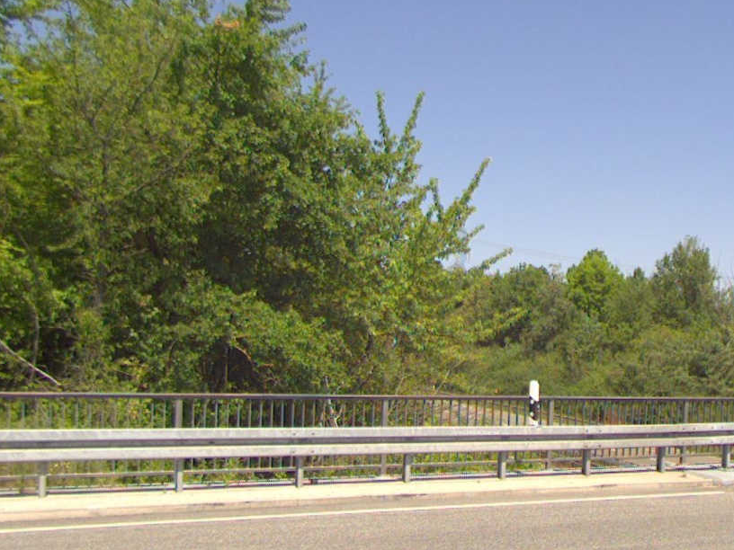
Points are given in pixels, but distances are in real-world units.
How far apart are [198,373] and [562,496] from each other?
8.62 meters

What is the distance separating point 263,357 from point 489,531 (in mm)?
8497

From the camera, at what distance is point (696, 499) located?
975cm

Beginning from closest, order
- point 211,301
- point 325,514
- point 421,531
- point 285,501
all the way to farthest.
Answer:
1. point 421,531
2. point 325,514
3. point 285,501
4. point 211,301

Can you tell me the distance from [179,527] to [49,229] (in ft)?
33.1

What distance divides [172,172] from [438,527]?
9.12 m

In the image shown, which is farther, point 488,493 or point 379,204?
point 379,204

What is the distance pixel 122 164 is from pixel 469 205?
727 centimetres

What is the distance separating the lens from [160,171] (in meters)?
15.7

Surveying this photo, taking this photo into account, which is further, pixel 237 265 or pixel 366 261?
pixel 366 261

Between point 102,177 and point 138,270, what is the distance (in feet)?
5.12

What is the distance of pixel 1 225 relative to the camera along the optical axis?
16432 mm

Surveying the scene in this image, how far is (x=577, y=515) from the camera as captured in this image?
863cm

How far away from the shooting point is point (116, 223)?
54.3 ft

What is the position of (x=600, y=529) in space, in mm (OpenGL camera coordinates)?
(2192, -2287, -7943)

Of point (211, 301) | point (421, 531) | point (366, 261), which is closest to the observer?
point (421, 531)

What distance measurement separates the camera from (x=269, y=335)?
14504 millimetres

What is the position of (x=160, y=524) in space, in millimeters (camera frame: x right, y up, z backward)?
(-1834, -2155, -8007)

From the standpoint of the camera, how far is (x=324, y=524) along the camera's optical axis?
8.12 meters

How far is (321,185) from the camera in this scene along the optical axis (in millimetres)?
16349

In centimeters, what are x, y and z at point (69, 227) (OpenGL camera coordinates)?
(-510, 74, -1625)

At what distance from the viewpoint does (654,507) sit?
9.18 metres

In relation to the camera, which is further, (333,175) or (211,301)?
(333,175)
